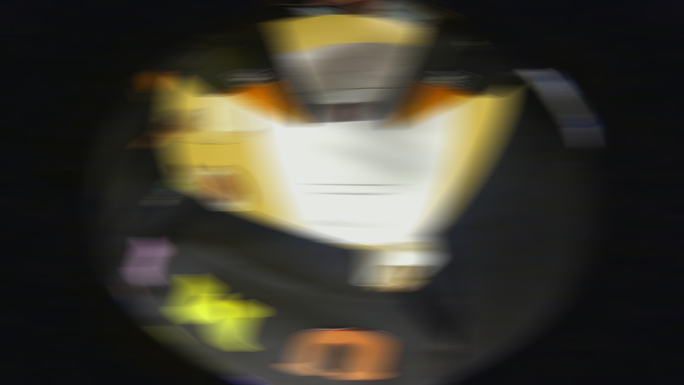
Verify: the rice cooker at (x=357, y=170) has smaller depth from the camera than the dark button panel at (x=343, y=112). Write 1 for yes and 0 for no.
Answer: 0
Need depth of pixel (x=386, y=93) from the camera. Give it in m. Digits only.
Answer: 0.129
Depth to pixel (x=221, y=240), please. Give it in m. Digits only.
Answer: 0.548
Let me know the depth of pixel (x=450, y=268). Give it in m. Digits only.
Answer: 0.506
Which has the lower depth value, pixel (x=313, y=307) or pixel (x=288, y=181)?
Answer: pixel (x=288, y=181)
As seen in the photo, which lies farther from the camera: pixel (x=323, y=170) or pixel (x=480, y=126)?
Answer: pixel (x=480, y=126)
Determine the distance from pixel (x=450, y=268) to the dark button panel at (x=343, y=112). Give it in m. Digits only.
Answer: 0.705
